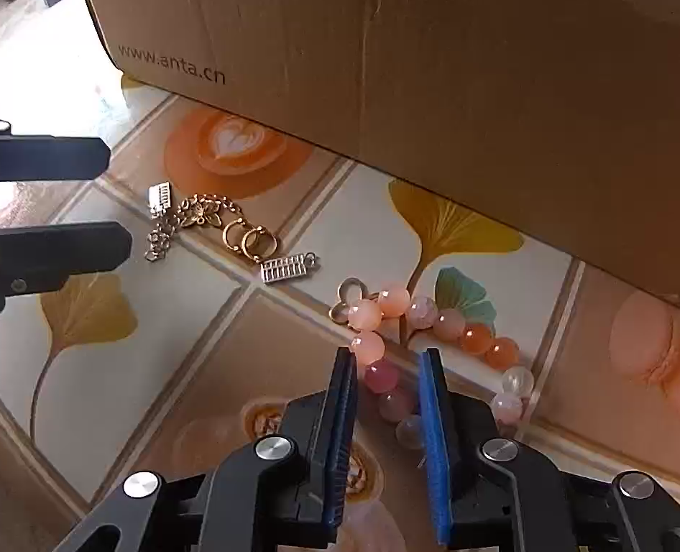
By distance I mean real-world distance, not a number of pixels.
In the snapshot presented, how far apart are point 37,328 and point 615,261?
21.5cm

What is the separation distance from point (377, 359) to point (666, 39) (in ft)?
0.38

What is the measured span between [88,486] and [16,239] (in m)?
0.08

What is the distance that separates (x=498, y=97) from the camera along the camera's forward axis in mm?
108

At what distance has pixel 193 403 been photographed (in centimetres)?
12.8

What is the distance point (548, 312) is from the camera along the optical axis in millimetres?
137

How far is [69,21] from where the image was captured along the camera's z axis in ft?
0.80

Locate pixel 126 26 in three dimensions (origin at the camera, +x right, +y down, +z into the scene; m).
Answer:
(-0.103, -0.112, 0.163)

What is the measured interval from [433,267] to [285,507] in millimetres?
97

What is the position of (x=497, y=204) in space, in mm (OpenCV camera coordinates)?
(55, -25, 146)

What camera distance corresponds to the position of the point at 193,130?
18.1 cm

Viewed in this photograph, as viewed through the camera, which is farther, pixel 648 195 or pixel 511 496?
pixel 648 195

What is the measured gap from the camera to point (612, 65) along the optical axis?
0.263 feet

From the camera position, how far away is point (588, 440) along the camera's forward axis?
116 mm

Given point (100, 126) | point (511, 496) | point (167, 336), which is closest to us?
point (511, 496)

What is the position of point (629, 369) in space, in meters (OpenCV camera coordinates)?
(0.097, 0.033, 0.125)

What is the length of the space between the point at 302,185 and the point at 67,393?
0.12 metres

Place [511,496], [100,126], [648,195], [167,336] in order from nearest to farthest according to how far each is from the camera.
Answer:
[511,496] → [648,195] → [167,336] → [100,126]

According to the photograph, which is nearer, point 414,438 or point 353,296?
point 414,438

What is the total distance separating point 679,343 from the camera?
12.6 cm

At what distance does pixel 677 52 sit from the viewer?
0.219 ft

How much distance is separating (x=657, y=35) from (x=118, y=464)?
0.19 meters

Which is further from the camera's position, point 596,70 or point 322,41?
point 322,41
